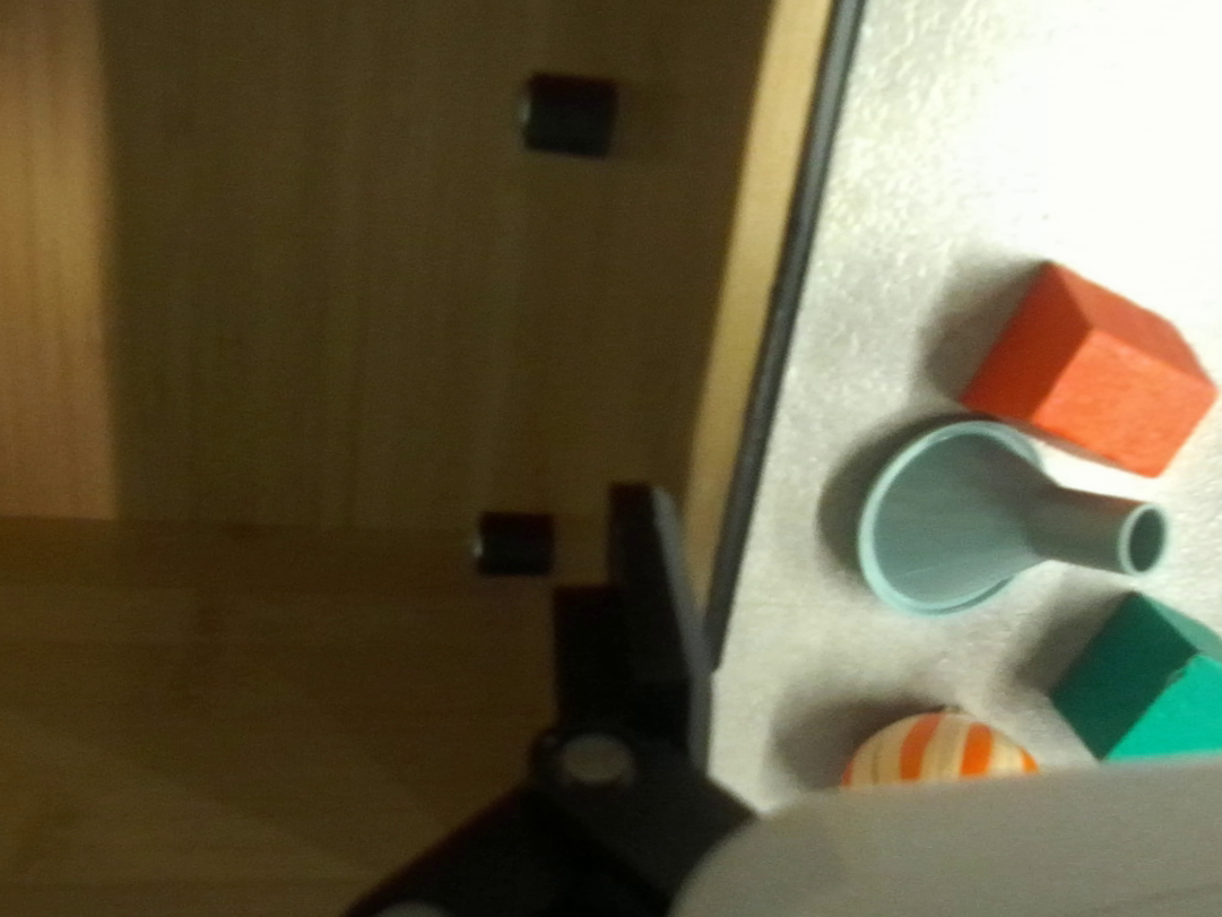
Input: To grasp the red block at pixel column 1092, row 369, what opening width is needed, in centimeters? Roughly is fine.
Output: around 5 centimeters
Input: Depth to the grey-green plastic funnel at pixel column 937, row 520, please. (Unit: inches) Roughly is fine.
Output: around 12 inches
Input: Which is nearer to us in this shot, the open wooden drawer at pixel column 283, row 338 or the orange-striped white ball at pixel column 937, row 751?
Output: the open wooden drawer
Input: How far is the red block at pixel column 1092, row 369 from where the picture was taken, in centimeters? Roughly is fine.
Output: around 27 centimeters
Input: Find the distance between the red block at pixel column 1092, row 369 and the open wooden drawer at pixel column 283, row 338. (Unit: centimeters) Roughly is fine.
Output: around 18 centimeters
